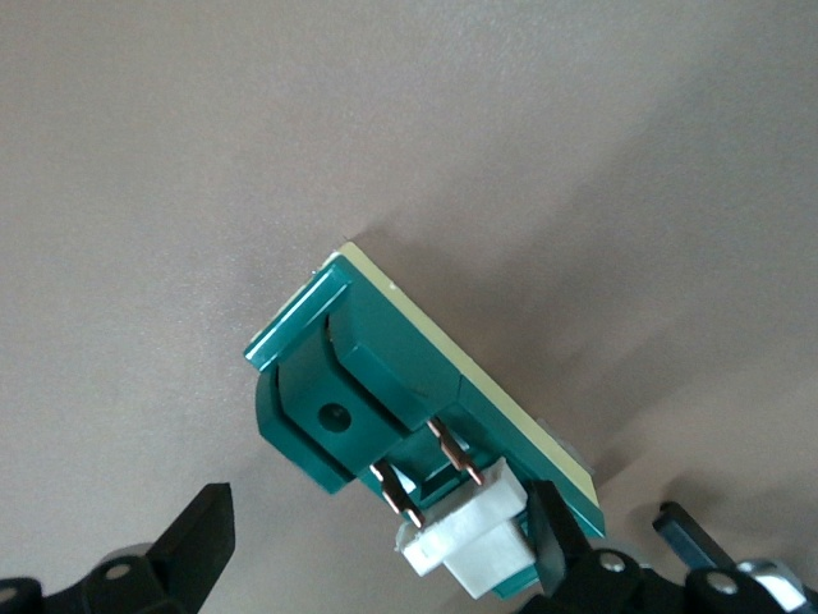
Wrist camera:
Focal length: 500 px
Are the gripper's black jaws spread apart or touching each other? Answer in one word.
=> Apart
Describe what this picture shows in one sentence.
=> A teal and white device with a cream edge and two copper-coloured metal pieces sits on a plain greyish surface, with black gripper parts at the bottom of the view.
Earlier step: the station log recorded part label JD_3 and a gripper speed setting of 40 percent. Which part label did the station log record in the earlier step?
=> JD_3
From the tips of the fingers, how far is it to the point located at (385, 371) in cm? No need to be exact. Answer in a sentence.
=> The Euclidean distance from the gripper fingertips to the point located at (385, 371) is 6cm.
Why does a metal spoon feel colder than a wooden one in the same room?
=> Metal conducts heat away from your hand faster than wood does.
